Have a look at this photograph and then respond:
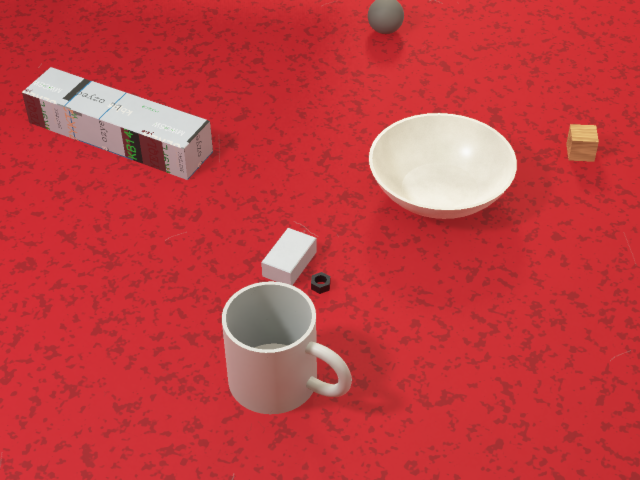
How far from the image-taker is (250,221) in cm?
103.0

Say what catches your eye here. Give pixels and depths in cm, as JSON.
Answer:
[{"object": "bowl", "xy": [442, 164], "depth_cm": 107.7}, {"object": "mug", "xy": [280, 368], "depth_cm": 83.9}]

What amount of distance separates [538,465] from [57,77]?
605 mm

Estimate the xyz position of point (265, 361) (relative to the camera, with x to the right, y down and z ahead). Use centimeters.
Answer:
(-4.0, 9.0, 83.1)

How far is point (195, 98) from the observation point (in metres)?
1.159

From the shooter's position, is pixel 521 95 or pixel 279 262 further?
pixel 521 95

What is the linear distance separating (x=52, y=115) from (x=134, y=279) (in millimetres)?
225

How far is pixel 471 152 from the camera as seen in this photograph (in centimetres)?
107.1

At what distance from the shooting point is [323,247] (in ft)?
3.299

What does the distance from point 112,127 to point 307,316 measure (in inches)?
12.63

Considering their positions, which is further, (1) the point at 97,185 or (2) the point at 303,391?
(1) the point at 97,185

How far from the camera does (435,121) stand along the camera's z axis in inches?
42.34

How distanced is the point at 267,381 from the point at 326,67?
1.492 ft

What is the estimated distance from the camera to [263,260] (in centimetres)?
96.8

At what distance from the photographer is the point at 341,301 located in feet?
3.148

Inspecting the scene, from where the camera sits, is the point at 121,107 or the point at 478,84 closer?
the point at 121,107

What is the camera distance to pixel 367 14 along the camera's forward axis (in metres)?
1.265

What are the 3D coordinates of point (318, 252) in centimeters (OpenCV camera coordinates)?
(-0.1, 1.1, 100.1)
